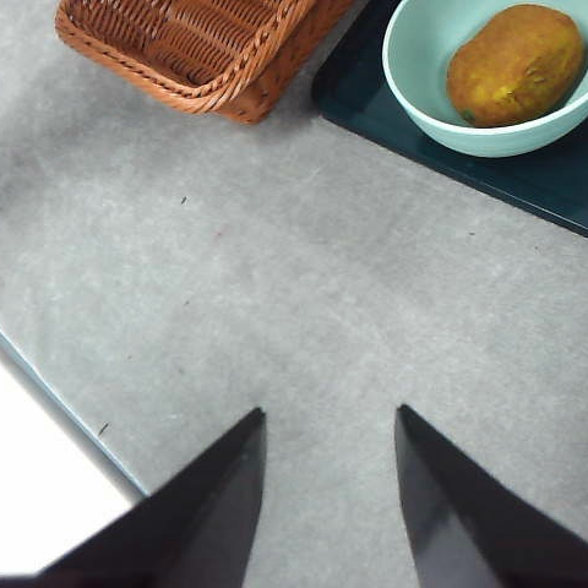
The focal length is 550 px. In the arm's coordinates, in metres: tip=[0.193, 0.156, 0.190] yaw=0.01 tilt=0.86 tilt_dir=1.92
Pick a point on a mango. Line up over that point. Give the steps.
Mango: pixel (515, 64)
Going straight down, the gripper lands at: (453, 490)
Gap right in the image ≈ 0.057 m
Gap up in the image ≈ 0.195 m
Image right, in the arm's axes = (cos(yaw), sin(yaw)) = (cos(0.01), sin(0.01)) = (1.000, 0.010)
Image up, in the arm's axes = (-sin(yaw), cos(yaw)) = (-0.010, 1.000)
Move = gap right × image right + gap up × image up = 0.057 × (1.000, 0.010) + 0.195 × (-0.010, 1.000) = (0.055, 0.196) m
Target = tip + move = (0.193, 0.156) + (0.055, 0.196) = (0.248, 0.352) m
Length of the move = √(0.055² + 0.196²) = 0.204 m
Lined up before moving (within 0.02 m)? 0.204 ≥ 0.02, so no
